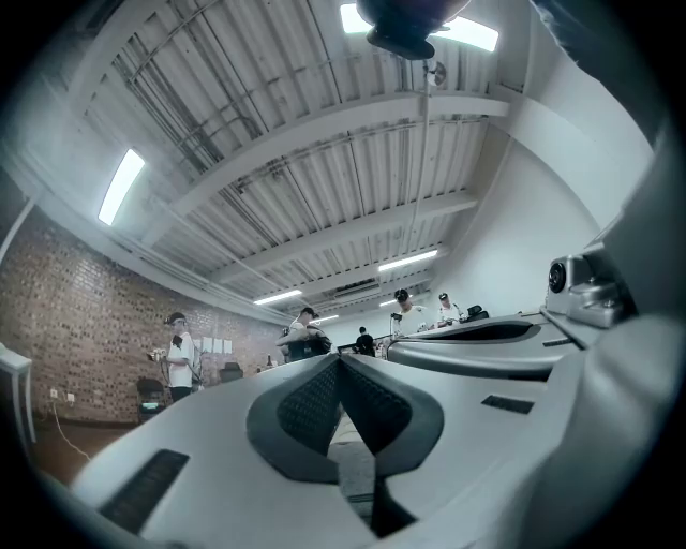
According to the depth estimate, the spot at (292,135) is 1.09 m from the camera.
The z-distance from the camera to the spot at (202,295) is 2.76 m.
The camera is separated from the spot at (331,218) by 2.54 m.
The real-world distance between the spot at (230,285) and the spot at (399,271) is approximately 4.53 m.
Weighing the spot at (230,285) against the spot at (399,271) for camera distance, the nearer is the spot at (230,285).
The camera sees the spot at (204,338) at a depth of 2.55 m.
